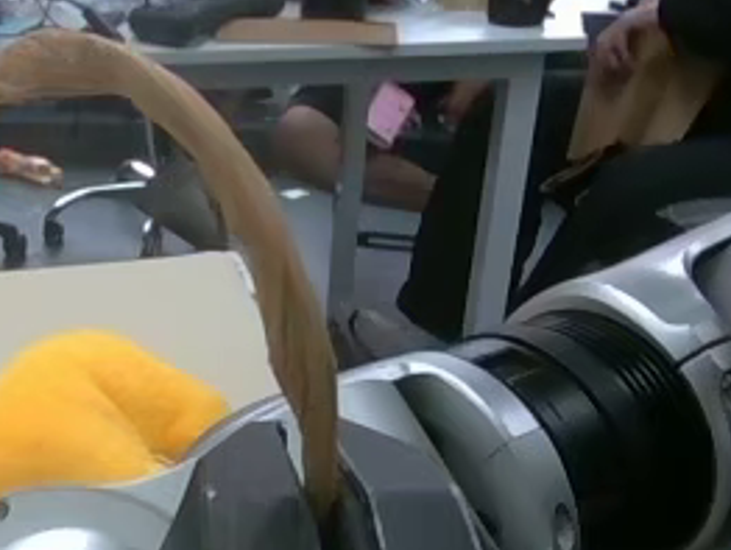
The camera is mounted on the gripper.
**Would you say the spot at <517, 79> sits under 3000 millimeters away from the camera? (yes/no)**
yes

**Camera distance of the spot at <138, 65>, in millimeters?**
The camera is 86 millimeters from the spot at <138, 65>.

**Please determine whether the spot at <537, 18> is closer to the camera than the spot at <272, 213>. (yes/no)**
no

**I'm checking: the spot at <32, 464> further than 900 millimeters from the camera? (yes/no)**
no

